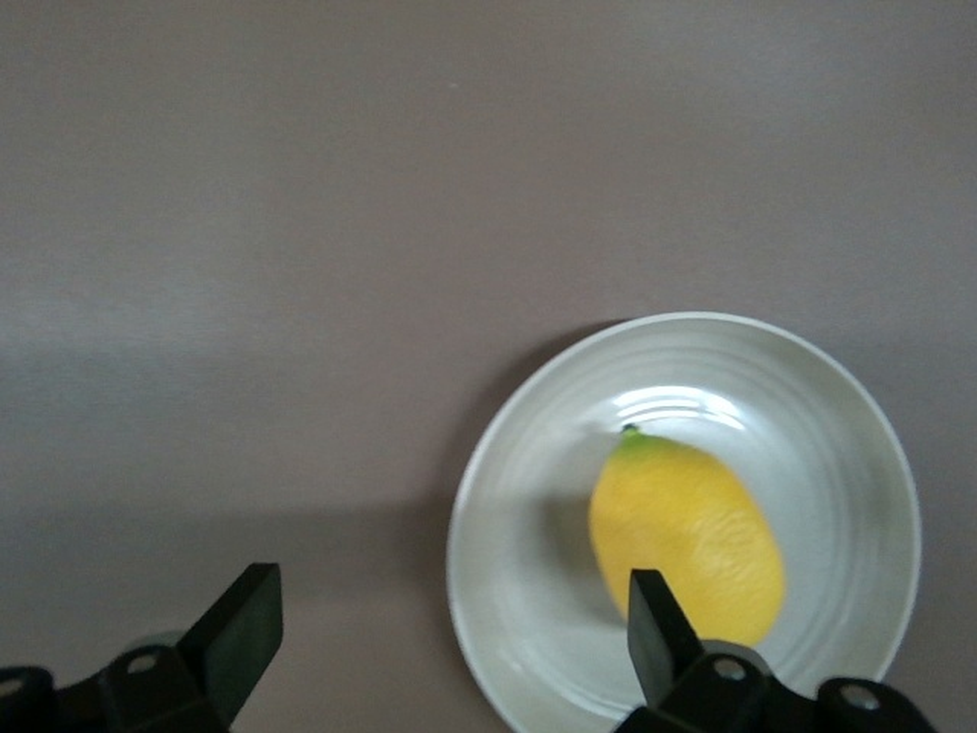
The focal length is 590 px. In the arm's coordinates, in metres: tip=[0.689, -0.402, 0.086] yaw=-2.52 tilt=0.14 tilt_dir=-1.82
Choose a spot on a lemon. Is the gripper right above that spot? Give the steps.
Lemon: pixel (673, 512)
Spot straight below the gripper: (449, 536)
Offset right in the image ≈ 0.078 m
Offset up in the image ≈ 0.012 m
Image right, in the arm's axes = (cos(yaw), sin(yaw)) = (cos(-2.52), sin(-2.52)) = (-0.813, -0.582)
Image up, in the arm's axes = (-sin(yaw), cos(yaw)) = (0.582, -0.813)
Move = offset right × image right + offset up × image up = 0.078 × (-0.813, -0.582) + 0.012 × (0.582, -0.813) = (-0.056, -0.055) m
New position = tip + move = (0.689, -0.402) + (-0.056, -0.055) = (0.633, -0.457) m
Distance to move = √((-0.056)² + (-0.055)²) = 0.078 m
Lined up (within 0.02 m)? 0.078 ≥ 0.02, so no
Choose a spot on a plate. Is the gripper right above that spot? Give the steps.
Plate: pixel (730, 385)
Spot straight below the gripper: (449, 536)
Offset right in the image ≈ 0.121 m
Offset up in the image ≈ 0.055 m
Image right, in the arm's axes = (cos(yaw), sin(yaw)) = (cos(-2.52), sin(-2.52)) = (-0.813, -0.582)
Image up, in the arm's axes = (-sin(yaw), cos(yaw)) = (0.582, -0.813)
Move = offset right × image right + offset up × image up = 0.121 × (-0.813, -0.582) + 0.055 × (0.582, -0.813) = (-0.066, -0.115) m
New position = tip + move = (0.689, -0.402) + (-0.066, -0.115) = (0.623, -0.517) m
Distance to move = √((-0.066)² + (-0.115)²) = 0.133 m
Lined up (within 0.02 m)? 0.133 ≥ 0.02, so no
